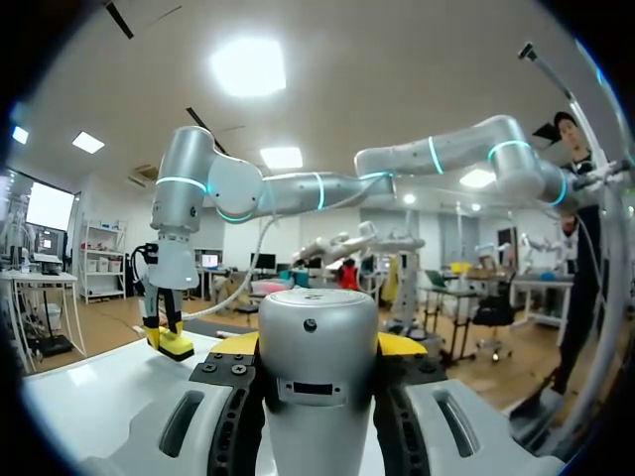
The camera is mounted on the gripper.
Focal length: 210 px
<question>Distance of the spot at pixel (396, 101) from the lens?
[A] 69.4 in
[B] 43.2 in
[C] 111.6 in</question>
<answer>A</answer>
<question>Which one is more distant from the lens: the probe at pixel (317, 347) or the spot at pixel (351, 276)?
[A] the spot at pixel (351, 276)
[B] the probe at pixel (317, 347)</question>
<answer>A</answer>
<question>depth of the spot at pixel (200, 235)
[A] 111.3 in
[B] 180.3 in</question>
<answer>B</answer>
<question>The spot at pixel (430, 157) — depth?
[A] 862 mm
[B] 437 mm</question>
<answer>B</answer>
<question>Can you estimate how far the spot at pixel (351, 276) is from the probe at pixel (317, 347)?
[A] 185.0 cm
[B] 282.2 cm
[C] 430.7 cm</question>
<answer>C</answer>
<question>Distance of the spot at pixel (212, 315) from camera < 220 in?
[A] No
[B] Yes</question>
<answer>B</answer>
